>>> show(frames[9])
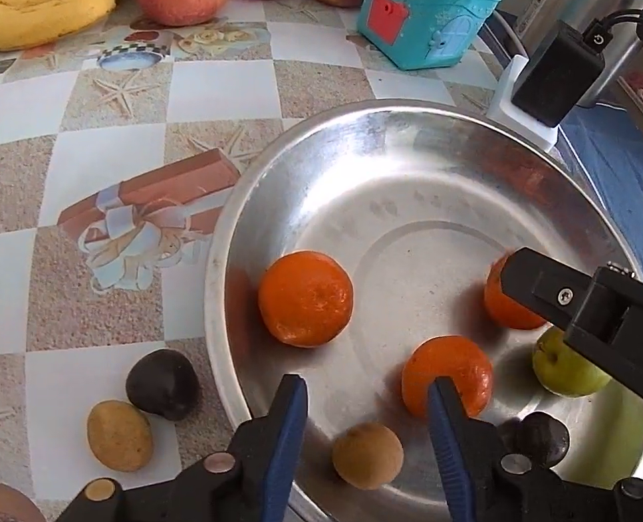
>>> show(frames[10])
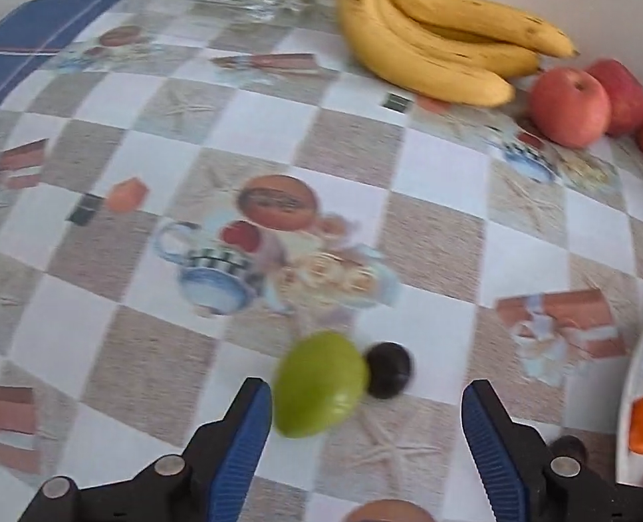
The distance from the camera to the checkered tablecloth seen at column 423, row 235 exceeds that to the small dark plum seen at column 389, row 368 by 0.061 m.
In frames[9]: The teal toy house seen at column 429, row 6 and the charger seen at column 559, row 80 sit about 0.098 m from each other.
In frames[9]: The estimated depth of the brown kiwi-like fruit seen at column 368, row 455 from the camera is 0.127 m.
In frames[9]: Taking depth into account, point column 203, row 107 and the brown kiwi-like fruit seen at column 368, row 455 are 0.198 m apart.
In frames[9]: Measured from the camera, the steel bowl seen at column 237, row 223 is 0.151 m away.
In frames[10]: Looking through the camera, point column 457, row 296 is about 0.226 m away.
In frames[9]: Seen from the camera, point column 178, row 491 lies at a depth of 0.067 m.
